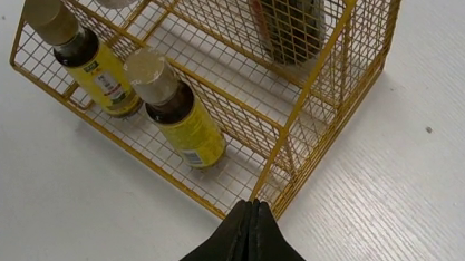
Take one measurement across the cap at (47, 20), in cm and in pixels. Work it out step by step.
Actual span ≈ 2.8 cm
Edges: (36, 32), (64, 5)
Apparent span = √((64 − 36)² + (32 − 5)²) = 39 px
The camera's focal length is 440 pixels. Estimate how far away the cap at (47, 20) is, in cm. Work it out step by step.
Distance from the camera = focal length × actual span / apparent span = 440 × 2.8 / 39 = 31.6 cm
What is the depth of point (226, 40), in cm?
48.6
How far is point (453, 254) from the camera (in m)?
0.396
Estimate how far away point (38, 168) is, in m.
0.482
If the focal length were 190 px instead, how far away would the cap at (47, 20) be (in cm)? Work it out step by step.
Distance from the camera = focal length × actual span / apparent span = 190 × 2.8 / 39 = 13.6 cm
